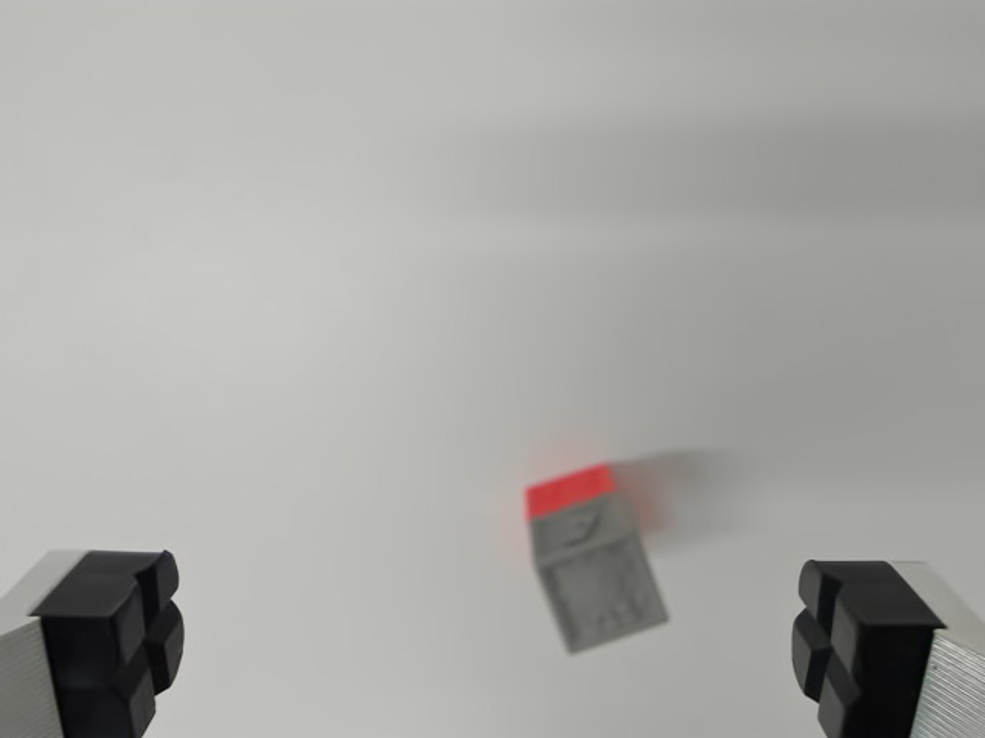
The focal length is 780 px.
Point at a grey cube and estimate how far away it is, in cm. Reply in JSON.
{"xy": [604, 586], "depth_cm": 38.8}
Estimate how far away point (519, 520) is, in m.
0.492
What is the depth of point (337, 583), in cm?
50.1
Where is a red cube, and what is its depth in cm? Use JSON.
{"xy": [573, 495], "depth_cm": 45.6}
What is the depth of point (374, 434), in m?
0.479
